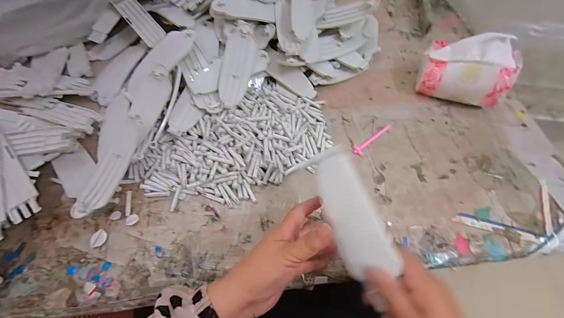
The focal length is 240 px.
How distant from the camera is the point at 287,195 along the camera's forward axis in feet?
1.252

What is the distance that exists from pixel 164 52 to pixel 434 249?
525 millimetres

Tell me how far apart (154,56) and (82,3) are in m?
0.281

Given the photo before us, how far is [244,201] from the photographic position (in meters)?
0.378

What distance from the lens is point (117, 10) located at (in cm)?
49.4

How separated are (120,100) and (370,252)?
0.465 m

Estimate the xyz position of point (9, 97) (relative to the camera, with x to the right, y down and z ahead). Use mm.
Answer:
(-542, -123, 488)

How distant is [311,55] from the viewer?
0.441 meters

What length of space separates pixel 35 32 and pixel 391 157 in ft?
2.471

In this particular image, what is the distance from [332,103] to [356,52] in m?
0.132

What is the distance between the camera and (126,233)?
0.360 m

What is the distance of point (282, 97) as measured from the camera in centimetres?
44.9

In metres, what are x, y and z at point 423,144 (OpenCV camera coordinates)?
(0.247, -0.024, 0.426)

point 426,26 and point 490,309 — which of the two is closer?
point 426,26

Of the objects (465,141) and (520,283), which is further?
(520,283)

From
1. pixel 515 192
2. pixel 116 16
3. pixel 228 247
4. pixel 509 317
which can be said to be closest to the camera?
pixel 228 247

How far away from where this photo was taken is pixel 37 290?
330mm

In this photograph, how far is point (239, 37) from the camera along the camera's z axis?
0.445 metres

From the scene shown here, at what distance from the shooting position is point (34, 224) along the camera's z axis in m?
0.362

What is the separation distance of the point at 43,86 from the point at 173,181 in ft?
1.090

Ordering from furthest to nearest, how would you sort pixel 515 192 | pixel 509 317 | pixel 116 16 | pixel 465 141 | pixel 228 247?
pixel 509 317
pixel 116 16
pixel 465 141
pixel 515 192
pixel 228 247

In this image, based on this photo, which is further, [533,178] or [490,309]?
[490,309]

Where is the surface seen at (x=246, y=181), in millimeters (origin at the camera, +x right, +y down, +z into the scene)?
(-56, 36, 383)
